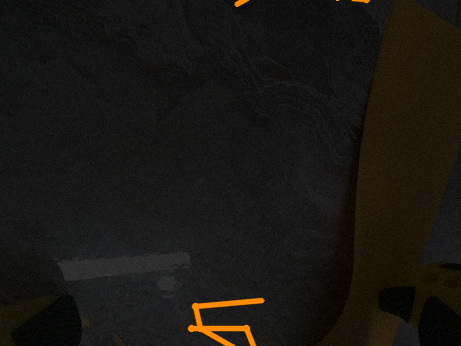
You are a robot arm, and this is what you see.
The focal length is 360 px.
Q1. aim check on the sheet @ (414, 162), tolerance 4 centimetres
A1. no

